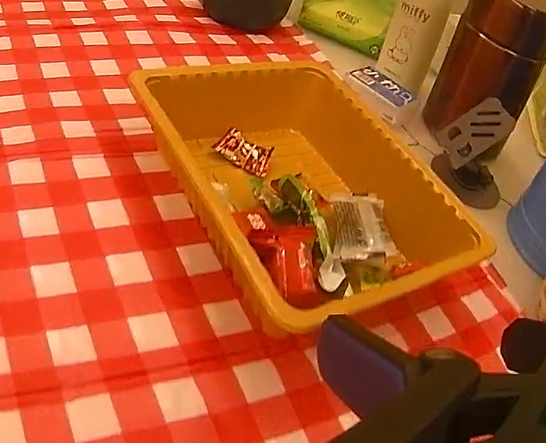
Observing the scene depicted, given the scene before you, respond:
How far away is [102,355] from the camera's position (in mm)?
349

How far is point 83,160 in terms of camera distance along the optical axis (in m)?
0.470

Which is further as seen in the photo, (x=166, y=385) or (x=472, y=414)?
(x=166, y=385)

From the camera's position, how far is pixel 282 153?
1.828ft

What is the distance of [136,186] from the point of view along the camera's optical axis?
46.8cm

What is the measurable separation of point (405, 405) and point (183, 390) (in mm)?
284

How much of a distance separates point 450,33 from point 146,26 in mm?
443

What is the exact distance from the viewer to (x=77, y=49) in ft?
1.945

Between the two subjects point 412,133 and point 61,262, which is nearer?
point 61,262

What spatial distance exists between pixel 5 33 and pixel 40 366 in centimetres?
42.0

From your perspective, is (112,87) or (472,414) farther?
(112,87)

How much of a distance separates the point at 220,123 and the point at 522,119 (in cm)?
49.7

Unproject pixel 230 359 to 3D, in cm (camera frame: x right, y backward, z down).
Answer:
(-2.6, -37.8, 9.0)

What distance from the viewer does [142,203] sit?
457mm

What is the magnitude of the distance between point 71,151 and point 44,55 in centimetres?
16.8

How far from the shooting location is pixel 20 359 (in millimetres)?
328

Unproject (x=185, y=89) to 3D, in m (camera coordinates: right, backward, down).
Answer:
(-0.075, -0.499, -0.116)

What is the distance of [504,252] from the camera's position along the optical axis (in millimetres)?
556

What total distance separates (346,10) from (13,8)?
0.445 m

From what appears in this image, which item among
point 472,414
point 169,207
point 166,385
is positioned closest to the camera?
point 472,414

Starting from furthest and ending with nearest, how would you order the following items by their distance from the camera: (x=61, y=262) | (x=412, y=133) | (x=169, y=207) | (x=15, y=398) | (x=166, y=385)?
(x=412, y=133), (x=169, y=207), (x=61, y=262), (x=166, y=385), (x=15, y=398)

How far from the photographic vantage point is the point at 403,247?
0.500 metres

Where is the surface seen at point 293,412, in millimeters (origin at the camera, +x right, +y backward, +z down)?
(17, -363, 122)
